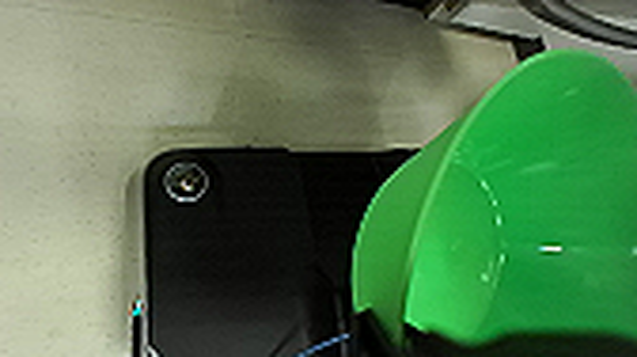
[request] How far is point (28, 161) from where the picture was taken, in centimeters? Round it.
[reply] Roughly 65 centimeters from the viewpoint.
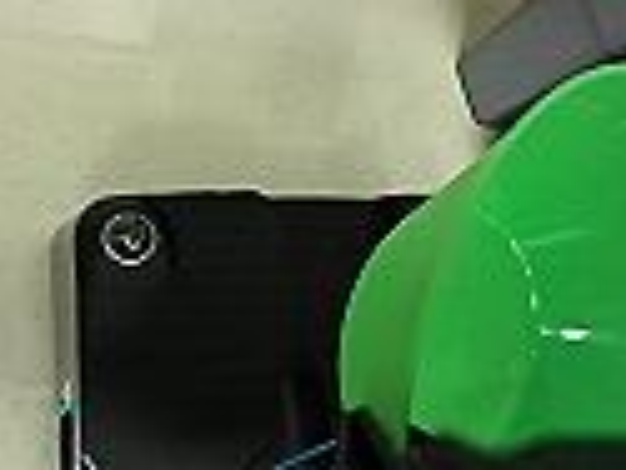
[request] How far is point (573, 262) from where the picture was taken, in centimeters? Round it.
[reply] Roughly 20 centimeters from the viewpoint.
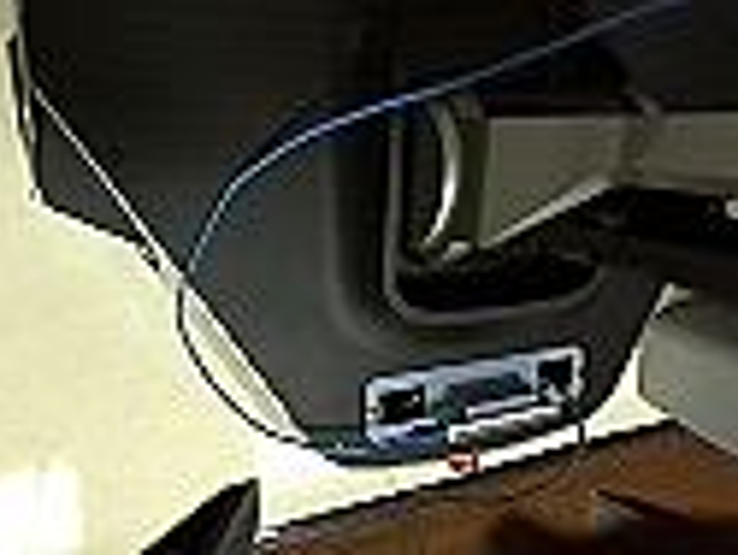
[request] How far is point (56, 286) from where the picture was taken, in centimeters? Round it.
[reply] Roughly 63 centimeters from the viewpoint.
